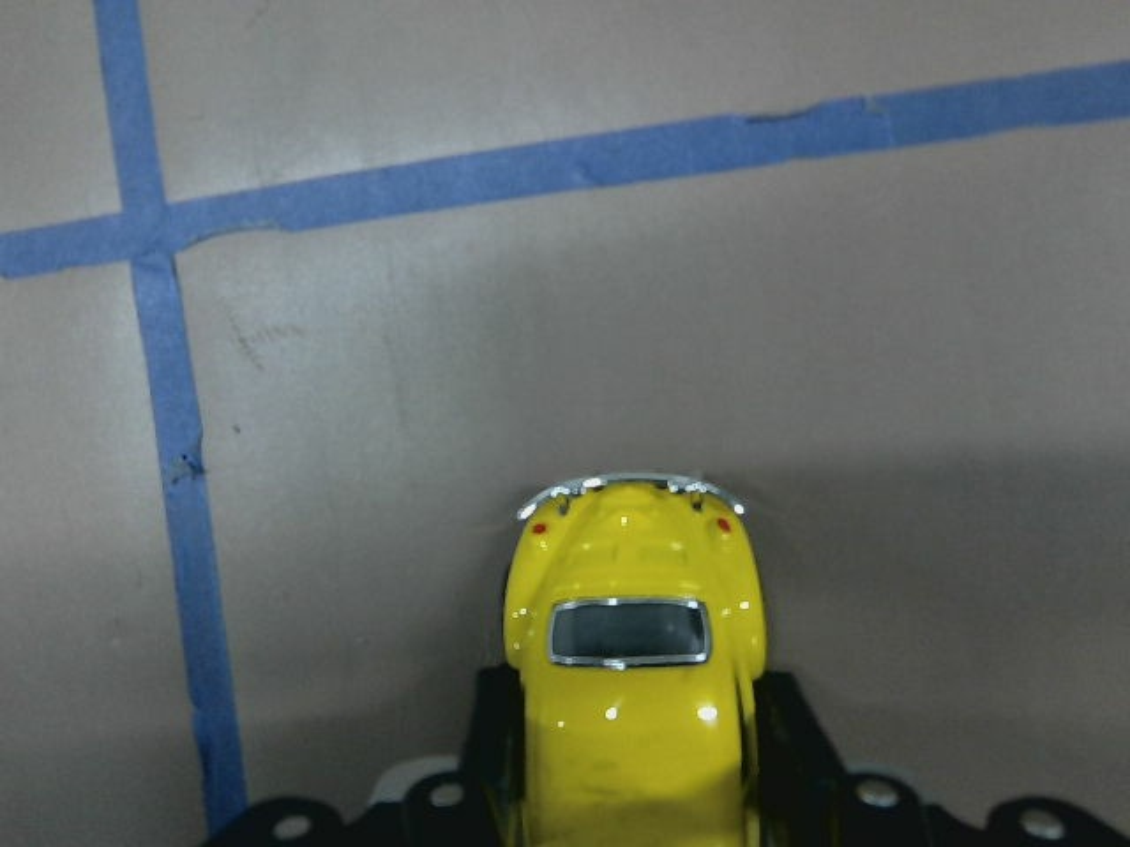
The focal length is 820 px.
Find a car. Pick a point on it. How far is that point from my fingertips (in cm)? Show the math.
Where the fingertips would meet: pixel (633, 719), depth: about 16.0 cm
Car: pixel (634, 652), depth: about 13.5 cm
Forward = object depth - fingertip depth = 13.5 - 16.0 = -2.5 cm
Right of the fingertips: about -0.2 cm
Down from the fingertips: about -2.0 cm
Total distance = sqrt(forward^2 + right^2 + down^2) = sqrt((-2.5)^2 + (-0.2)^2 + (-2.0)^2) = 3.2 cm
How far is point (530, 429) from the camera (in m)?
0.16
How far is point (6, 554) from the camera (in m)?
0.18
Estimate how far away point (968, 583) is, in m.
0.15
